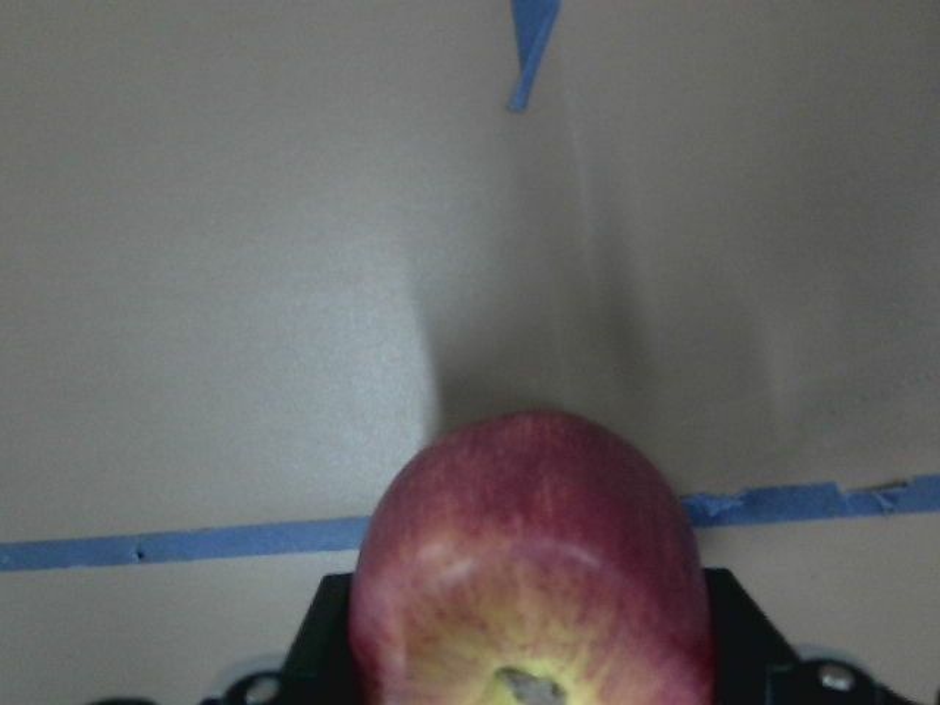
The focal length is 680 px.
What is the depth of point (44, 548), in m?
0.207
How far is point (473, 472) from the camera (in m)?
0.132
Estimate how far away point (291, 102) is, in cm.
15.2
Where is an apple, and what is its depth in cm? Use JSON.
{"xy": [530, 573], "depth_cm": 11.9}
